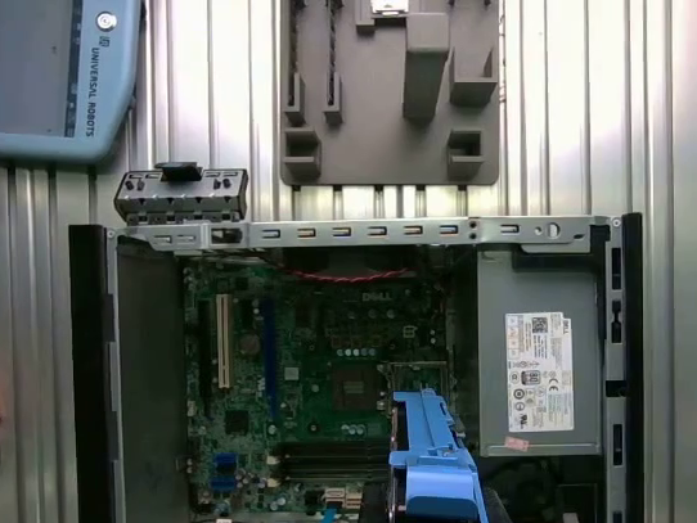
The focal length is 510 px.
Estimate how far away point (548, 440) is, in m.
0.330
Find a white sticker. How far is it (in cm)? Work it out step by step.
Position in the image: (538, 337)
Edges: (538, 312), (541, 431)
Apparent span = sqrt((541 - 538)**2 + (431 - 312)**2) = 119 px
Physical span ~ 7.7 cm
Distance = focal length * physical span / apparent span = 510 * 7.7 / 119 = 33.0 cm
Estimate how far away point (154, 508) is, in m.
0.396
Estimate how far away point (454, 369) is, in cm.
45.5
